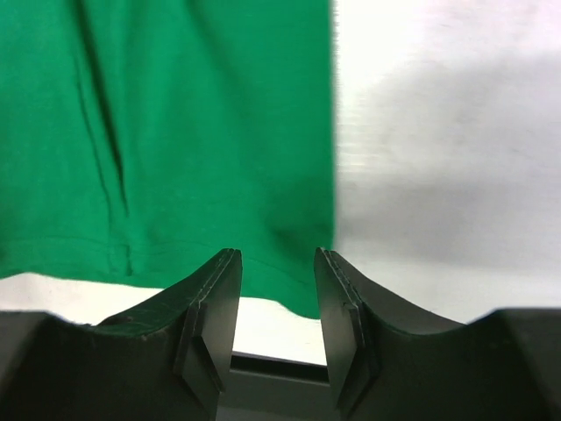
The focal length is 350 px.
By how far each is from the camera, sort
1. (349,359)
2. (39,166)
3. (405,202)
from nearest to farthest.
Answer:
(349,359), (405,202), (39,166)

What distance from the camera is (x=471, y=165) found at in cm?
15.0

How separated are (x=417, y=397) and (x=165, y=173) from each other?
164mm

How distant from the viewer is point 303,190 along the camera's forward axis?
0.17 m

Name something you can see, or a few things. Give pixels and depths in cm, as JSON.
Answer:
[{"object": "green cloth", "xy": [175, 132], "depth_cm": 17.6}]

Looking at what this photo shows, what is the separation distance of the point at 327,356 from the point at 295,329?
0.08m

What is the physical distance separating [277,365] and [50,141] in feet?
0.64

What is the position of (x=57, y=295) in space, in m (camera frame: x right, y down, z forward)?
(-0.166, 0.064, 0.256)

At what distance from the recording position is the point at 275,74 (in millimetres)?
156

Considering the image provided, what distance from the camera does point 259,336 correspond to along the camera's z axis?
219 millimetres

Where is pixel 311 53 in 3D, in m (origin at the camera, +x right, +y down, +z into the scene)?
(0.014, -0.068, 0.150)

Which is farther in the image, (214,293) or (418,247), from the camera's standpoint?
(418,247)

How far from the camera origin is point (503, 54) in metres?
0.13

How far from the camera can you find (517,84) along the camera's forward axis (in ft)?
0.44

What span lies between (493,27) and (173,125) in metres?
0.14

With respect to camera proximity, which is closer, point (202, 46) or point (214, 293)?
point (214, 293)

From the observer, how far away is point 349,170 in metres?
0.17

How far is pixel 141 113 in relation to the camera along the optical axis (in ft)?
0.58
